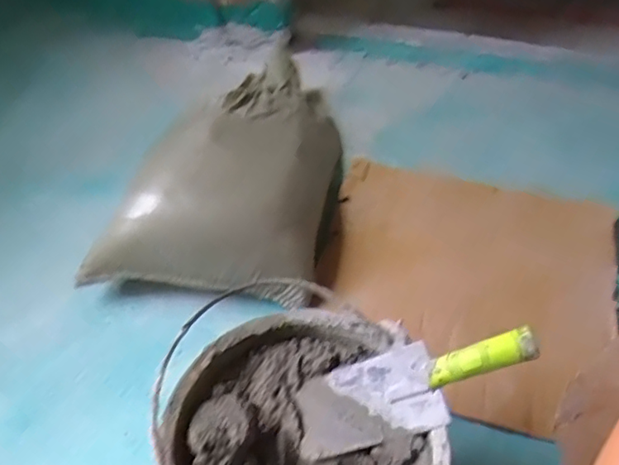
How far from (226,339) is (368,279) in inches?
17.27

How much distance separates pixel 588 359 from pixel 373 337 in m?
0.471

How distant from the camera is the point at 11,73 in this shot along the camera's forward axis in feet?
4.069

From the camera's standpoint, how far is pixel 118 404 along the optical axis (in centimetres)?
90.4

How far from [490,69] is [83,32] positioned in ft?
3.105

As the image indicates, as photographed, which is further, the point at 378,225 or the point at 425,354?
the point at 378,225

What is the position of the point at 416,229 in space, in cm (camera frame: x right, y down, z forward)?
(20.4, -0.5, 106.4)

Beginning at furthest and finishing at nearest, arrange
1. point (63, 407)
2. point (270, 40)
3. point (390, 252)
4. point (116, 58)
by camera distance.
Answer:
1. point (270, 40)
2. point (116, 58)
3. point (390, 252)
4. point (63, 407)

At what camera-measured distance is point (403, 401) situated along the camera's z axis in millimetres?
655

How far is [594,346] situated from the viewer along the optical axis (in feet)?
3.167

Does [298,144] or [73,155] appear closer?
[298,144]

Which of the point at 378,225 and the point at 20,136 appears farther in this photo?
the point at 20,136

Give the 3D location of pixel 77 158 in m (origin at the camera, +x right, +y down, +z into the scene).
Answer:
(-0.520, -0.166, 1.281)

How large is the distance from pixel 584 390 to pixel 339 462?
0.471m

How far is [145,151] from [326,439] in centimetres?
77.8

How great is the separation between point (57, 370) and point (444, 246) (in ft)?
2.311

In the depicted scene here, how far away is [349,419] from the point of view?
667mm

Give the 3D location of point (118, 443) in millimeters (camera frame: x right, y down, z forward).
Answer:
(-289, 320, 865)

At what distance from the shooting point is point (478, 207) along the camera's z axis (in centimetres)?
105.0

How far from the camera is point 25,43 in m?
1.215

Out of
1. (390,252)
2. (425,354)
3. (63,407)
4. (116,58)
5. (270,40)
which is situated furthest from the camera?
(270,40)

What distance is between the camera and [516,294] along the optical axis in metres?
0.989

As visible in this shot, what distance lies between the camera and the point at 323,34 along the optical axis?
158.4cm
